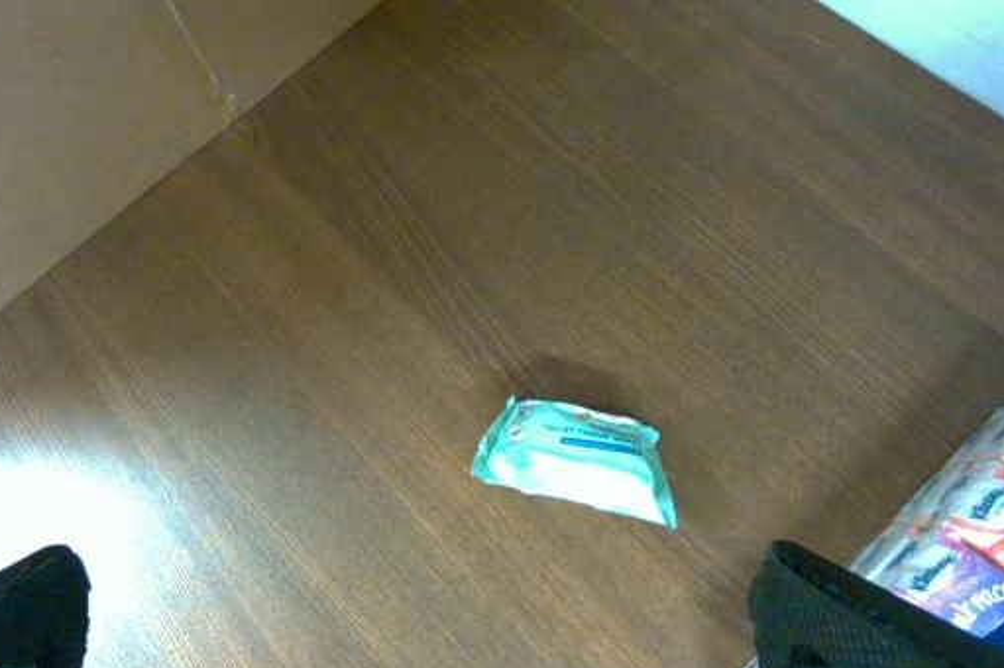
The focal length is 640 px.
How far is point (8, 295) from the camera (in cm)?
51.0
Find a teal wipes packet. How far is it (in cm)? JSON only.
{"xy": [570, 452], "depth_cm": 39.0}
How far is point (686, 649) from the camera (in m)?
0.40
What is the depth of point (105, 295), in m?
0.51
